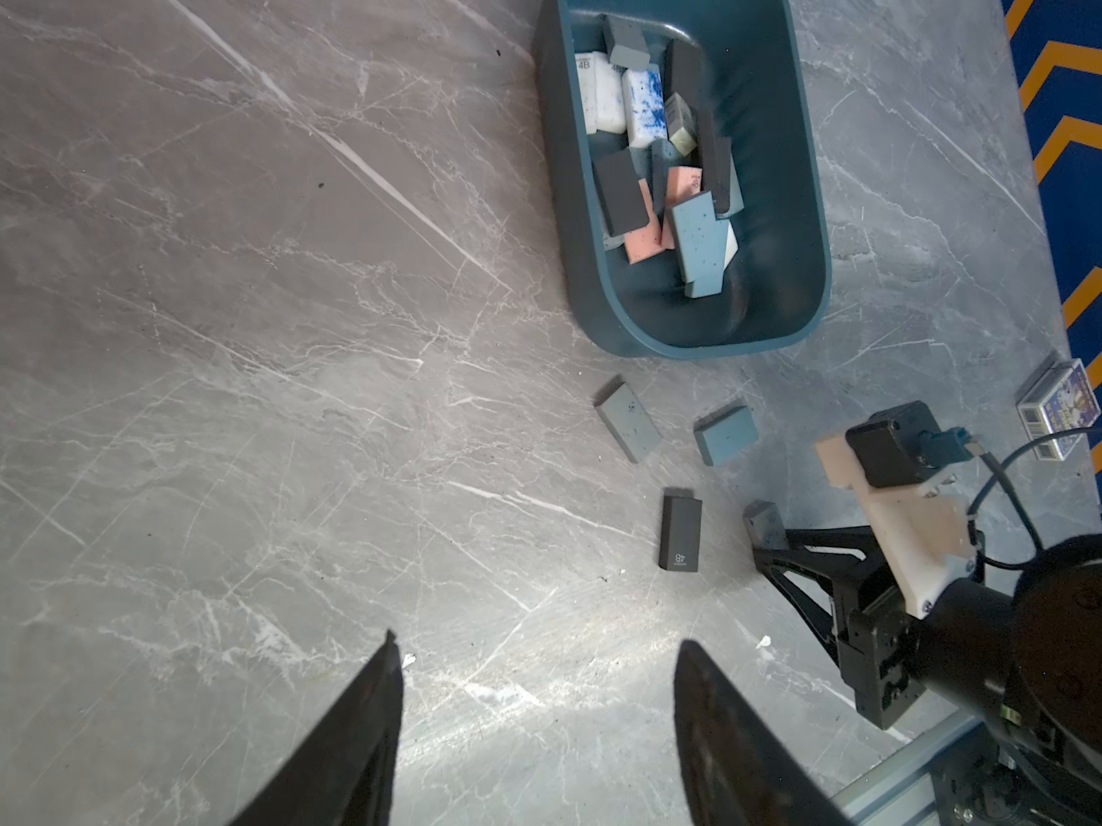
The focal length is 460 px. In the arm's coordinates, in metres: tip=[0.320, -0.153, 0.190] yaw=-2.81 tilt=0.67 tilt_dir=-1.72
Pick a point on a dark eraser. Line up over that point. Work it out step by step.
Dark eraser: at (680, 534)
Where the gripper would land: (434, 536)
Gap right in the image ≈ 0.157 m
Gap up in the image ≈ -0.005 m
Image right, in the arm's axes = (cos(yaw), sin(yaw)) = (cos(-2.81), sin(-2.81)) = (-0.946, -0.326)
Image up, in the arm's axes = (-sin(yaw), cos(yaw)) = (0.326, -0.946)
Move = gap right × image right + gap up × image up = 0.157 × (-0.946, -0.326) + (-0.005) × (0.326, -0.946) = (-0.150, -0.046) m
Goal = tip + move = (0.320, -0.153) + (-0.150, -0.046) = (0.170, -0.199) m
Distance to move = √((-0.150)² + (-0.046)²) = 0.157 m
Lined up to begin with (within 0.02 m)? 0.157 ≥ 0.02, so no
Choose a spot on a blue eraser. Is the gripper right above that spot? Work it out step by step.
Blue eraser: at (726, 434)
Where the gripper would land: (434, 536)
Gap right in the image ≈ 0.197 m
Gap up in the image ≈ 0.057 m
Image right, in the arm's axes = (cos(yaw), sin(yaw)) = (cos(-2.81), sin(-2.81)) = (-0.946, -0.326)
Image up, in the arm's axes = (-sin(yaw), cos(yaw)) = (0.326, -0.946)
Move = gap right × image right + gap up × image up = 0.197 × (-0.946, -0.326) + 0.057 × (0.326, -0.946) = (-0.168, -0.118) m
Goal = tip + move = (0.320, -0.153) + (-0.168, -0.118) = (0.152, -0.271) m
Distance to move = √((-0.168)² + (-0.118)²) = 0.205 m
Lined up (within 0.02 m)? 0.205 ≥ 0.02, so no
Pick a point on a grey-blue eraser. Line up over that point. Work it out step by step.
Grey-blue eraser: at (627, 420)
Where the gripper would land: (434, 536)
Gap right in the image ≈ 0.118 m
Gap up in the image ≈ 0.063 m
Image right, in the arm's axes = (cos(yaw), sin(yaw)) = (cos(-2.81), sin(-2.81)) = (-0.946, -0.326)
Image up, in the arm's axes = (-sin(yaw), cos(yaw)) = (0.326, -0.946)
Move = gap right × image right + gap up × image up = 0.118 × (-0.946, -0.326) + 0.063 × (0.326, -0.946) = (-0.091, -0.098) m
Goal = tip + move = (0.320, -0.153) + (-0.091, -0.098) = (0.229, -0.251) m
Distance to move = √((-0.091)² + (-0.098)²) = 0.134 m
Lined up to begin with (within 0.02 m)? 0.134 ≥ 0.02, so no
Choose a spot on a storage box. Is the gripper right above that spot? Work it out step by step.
Storage box: at (783, 157)
Where the gripper would land: (434, 536)
Gap right in the image ≈ 0.212 m
Gap up in the image ≈ 0.224 m
Image right, in the arm's axes = (cos(yaw), sin(yaw)) = (cos(-2.81), sin(-2.81)) = (-0.946, -0.326)
Image up, in the arm's axes = (-sin(yaw), cos(yaw)) = (0.326, -0.946)
Move = gap right × image right + gap up × image up = 0.212 × (-0.946, -0.326) + 0.224 × (0.326, -0.946) = (-0.128, -0.281) m
Goal = tip + move = (0.320, -0.153) + (-0.128, -0.281) = (0.192, -0.434) m
Distance to move = √((-0.128)² + (-0.281)²) = 0.309 m
Lined up (within 0.02 m)? 0.309 ≥ 0.02, so no
